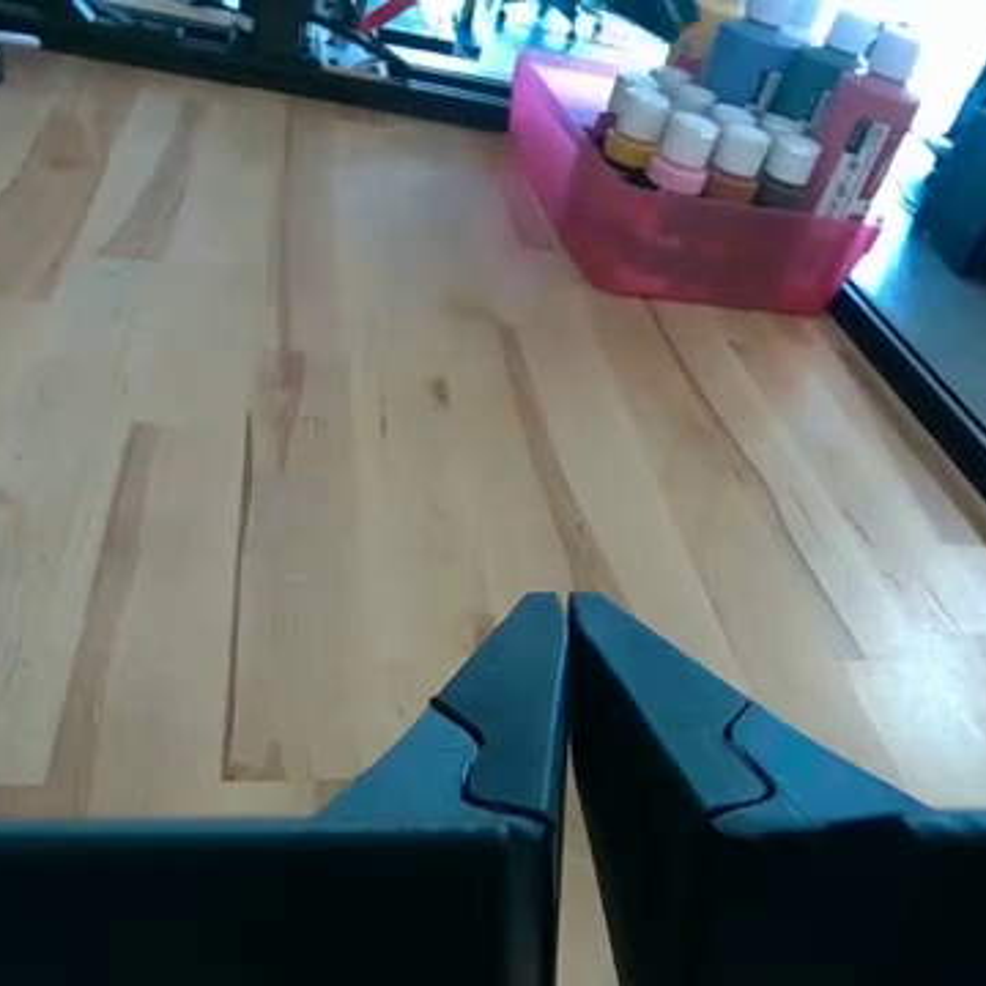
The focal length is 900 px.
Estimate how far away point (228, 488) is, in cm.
32.9
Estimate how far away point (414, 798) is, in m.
0.061
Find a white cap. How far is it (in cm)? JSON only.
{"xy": [688, 138], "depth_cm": 48.4}
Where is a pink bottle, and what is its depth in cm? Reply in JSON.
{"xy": [872, 110], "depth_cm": 49.1}
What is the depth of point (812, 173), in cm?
51.8
